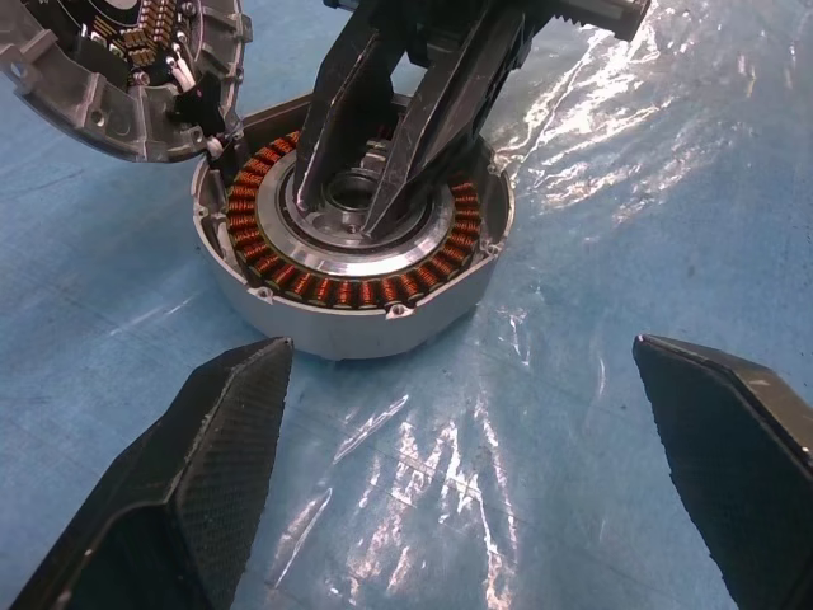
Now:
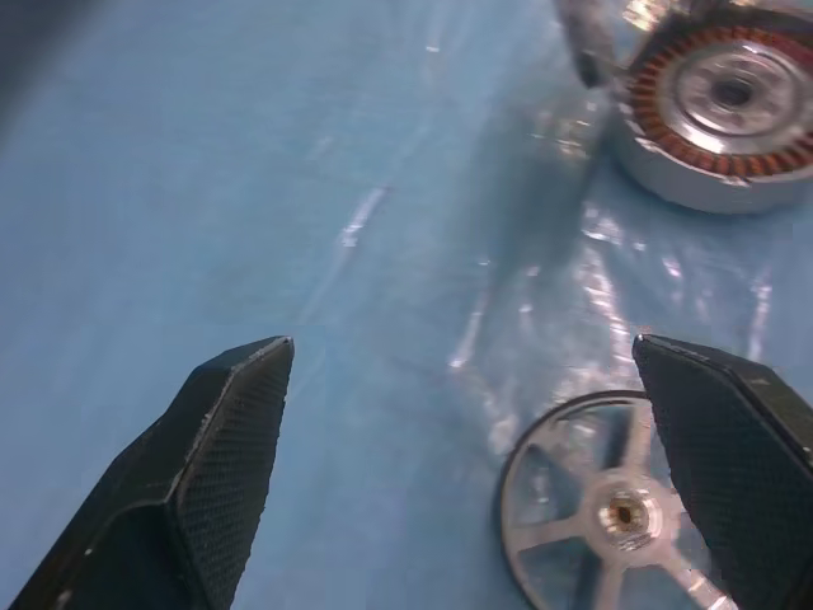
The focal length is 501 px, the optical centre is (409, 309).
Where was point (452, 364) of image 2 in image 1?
out of view
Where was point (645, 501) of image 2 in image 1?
out of view
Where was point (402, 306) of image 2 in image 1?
out of view
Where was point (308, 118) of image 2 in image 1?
out of view
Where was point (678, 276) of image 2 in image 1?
hidden
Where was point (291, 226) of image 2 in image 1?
out of view
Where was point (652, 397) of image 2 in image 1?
on the gripper
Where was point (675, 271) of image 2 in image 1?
hidden
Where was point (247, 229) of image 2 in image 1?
out of view
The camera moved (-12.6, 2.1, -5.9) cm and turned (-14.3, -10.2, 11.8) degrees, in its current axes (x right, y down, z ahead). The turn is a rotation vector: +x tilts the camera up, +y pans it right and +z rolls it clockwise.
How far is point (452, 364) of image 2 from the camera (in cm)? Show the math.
In image 1: out of view, so can't triangulate
Depth by eye ≈ 20.8 cm
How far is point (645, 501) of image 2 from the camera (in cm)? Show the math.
In image 1: out of view, so can't triangulate
Depth by eye ≈ 17.2 cm
